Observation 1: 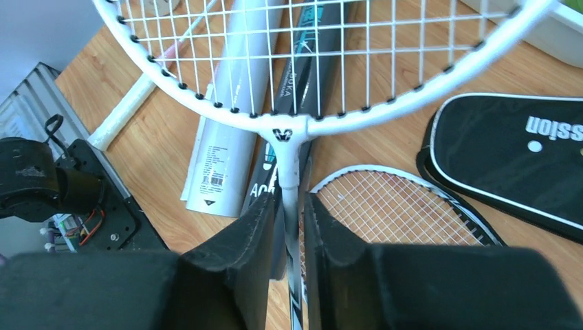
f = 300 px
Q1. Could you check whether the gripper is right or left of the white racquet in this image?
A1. left

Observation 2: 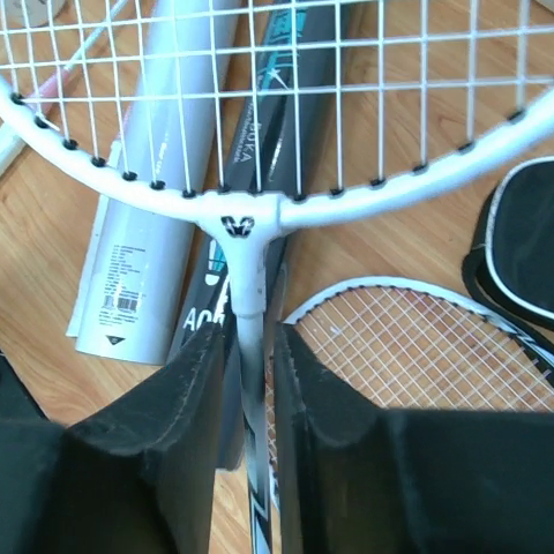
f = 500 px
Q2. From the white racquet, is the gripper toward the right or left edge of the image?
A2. left

